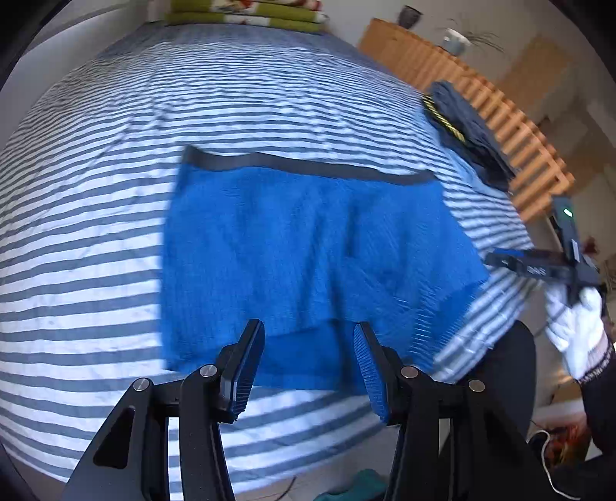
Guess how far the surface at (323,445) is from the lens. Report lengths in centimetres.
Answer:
The camera is 14 cm from the surface at (323,445).
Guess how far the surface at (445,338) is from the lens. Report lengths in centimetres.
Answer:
The camera is 21 cm from the surface at (445,338).
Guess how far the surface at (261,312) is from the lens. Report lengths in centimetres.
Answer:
The camera is 17 cm from the surface at (261,312).
